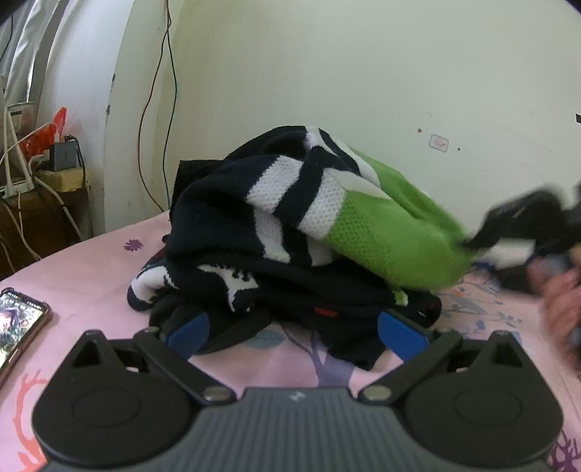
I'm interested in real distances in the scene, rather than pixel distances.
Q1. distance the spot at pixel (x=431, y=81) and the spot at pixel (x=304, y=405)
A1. 51.6 centimeters

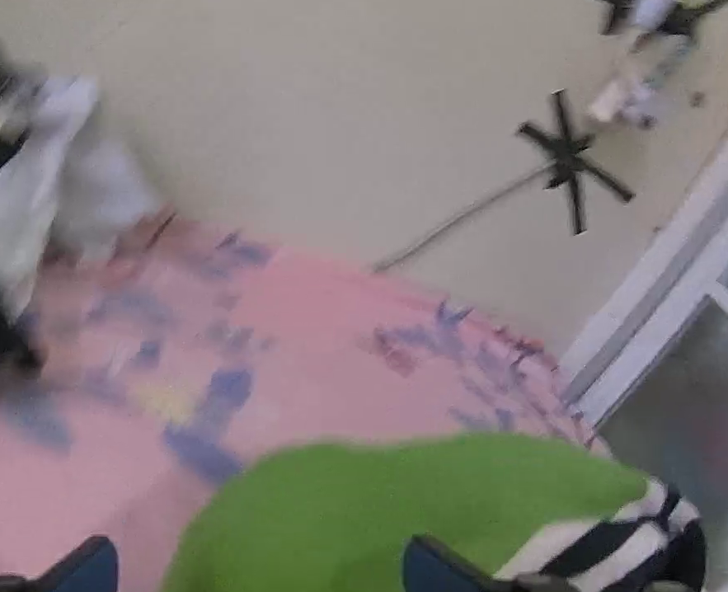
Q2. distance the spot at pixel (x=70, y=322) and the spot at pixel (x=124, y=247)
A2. 13.6 centimeters

